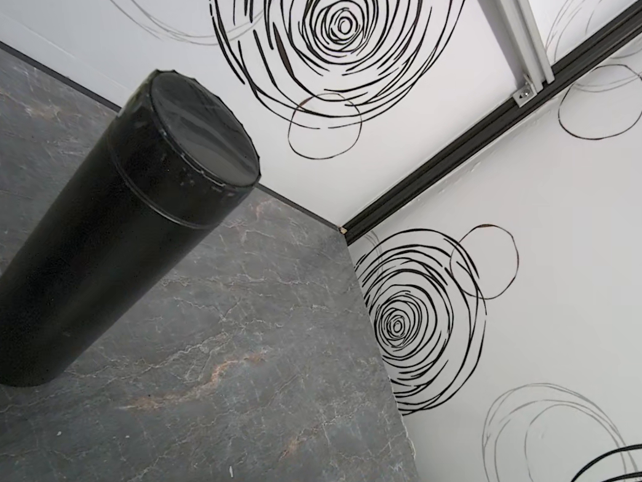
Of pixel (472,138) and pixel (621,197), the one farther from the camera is pixel (472,138).
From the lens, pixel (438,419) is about 25 in away.
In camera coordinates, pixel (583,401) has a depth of 21 in.
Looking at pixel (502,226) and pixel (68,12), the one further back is pixel (502,226).
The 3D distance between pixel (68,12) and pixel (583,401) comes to 30 in.
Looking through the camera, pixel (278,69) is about 23 in away.
